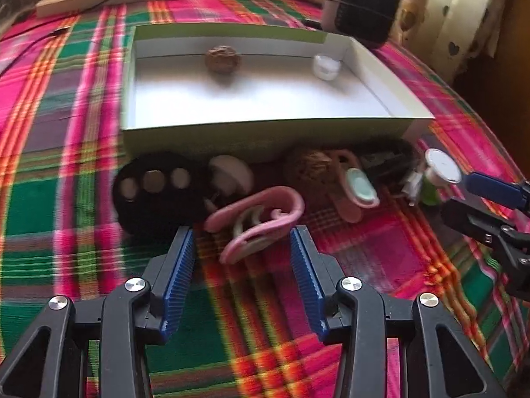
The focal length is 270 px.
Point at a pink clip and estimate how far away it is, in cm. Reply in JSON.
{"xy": [283, 203], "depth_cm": 13.3}
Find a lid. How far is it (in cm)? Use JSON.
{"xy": [438, 160], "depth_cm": 15.8}
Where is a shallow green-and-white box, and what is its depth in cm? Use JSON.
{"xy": [271, 107], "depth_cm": 20.7}
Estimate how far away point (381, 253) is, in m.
0.138
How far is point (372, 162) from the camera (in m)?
0.159
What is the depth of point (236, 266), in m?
0.123
